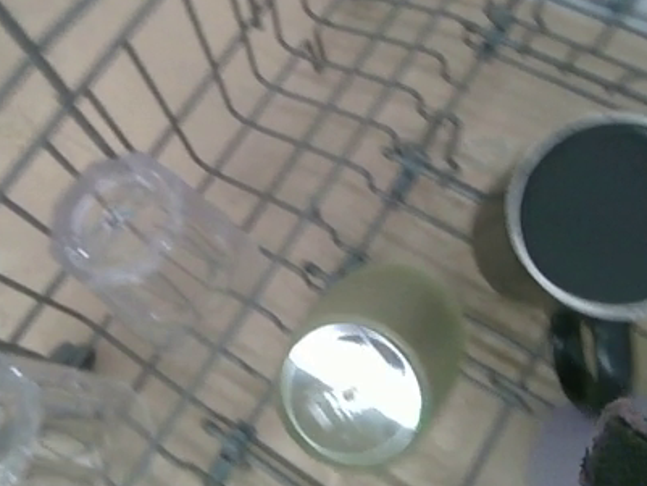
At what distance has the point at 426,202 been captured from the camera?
16.08 inches

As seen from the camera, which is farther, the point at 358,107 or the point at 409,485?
the point at 358,107

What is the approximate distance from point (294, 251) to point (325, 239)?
0.067 feet

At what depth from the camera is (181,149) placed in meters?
0.43

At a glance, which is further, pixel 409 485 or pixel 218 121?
pixel 218 121

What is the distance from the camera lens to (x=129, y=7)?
48.1 cm

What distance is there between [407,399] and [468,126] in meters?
0.24

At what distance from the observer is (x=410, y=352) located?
0.755ft

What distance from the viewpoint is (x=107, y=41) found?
47.2cm

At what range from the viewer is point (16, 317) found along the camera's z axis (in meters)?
0.40

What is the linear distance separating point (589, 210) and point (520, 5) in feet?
0.84

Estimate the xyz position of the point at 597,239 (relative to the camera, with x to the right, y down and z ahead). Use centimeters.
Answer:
(10.6, -0.1, 25.4)

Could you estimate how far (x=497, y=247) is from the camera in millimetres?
294

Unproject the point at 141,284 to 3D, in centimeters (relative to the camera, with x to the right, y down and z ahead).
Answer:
(-7.9, 1.8, 27.2)

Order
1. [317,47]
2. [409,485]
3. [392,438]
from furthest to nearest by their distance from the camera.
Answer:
[317,47] → [409,485] → [392,438]

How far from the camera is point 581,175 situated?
0.26 m

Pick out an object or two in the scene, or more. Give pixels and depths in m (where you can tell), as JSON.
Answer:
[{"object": "olive-green tumbler", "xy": [373, 365], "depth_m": 0.232}, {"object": "black mug", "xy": [613, 213], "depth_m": 0.254}, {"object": "dish rack", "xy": [249, 34]}]

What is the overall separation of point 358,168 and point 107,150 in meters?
0.15
